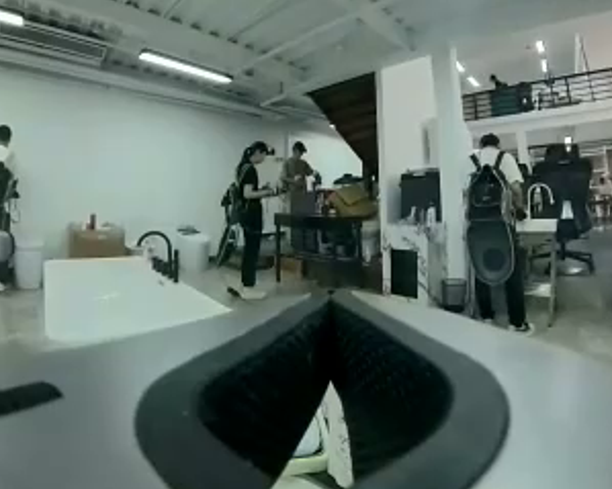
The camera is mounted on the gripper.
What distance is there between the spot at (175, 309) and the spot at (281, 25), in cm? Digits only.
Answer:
307.8
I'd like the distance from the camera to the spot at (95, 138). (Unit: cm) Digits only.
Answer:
385.6
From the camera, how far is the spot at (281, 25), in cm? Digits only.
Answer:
287.5
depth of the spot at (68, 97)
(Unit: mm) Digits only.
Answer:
3452
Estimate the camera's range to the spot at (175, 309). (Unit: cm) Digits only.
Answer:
152.1
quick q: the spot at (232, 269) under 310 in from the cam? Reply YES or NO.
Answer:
YES.
